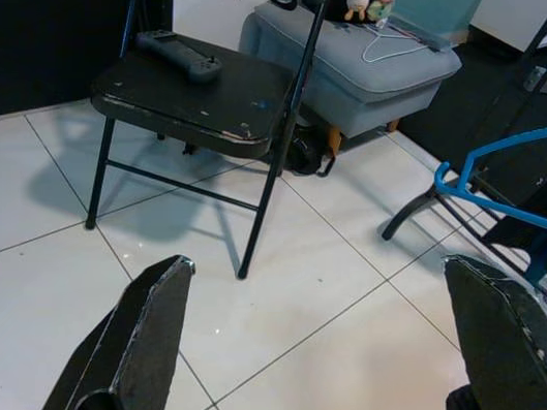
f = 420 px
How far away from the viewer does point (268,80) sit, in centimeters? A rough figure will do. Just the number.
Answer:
98
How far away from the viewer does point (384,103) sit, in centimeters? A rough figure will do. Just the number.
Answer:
129
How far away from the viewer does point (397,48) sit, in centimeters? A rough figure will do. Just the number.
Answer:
129
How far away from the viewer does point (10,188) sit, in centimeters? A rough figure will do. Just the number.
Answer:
107
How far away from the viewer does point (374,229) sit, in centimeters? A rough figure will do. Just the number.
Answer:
125
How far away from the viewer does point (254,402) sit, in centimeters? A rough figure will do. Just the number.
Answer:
84
